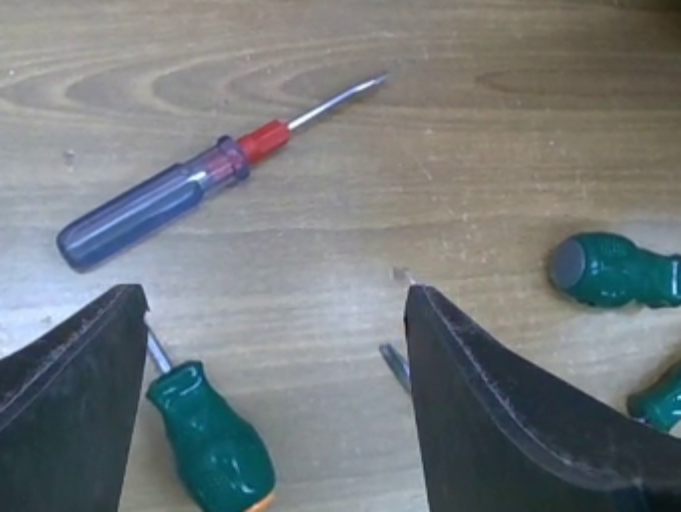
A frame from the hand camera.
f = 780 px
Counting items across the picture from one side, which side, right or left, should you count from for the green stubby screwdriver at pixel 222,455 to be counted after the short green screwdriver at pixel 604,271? right
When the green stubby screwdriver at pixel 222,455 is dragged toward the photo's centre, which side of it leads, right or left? right
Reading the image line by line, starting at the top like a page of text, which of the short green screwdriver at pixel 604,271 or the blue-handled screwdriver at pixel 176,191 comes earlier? the blue-handled screwdriver
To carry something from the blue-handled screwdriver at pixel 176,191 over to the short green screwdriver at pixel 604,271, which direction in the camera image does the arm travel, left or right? right
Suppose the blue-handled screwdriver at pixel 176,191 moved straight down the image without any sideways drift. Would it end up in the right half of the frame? no
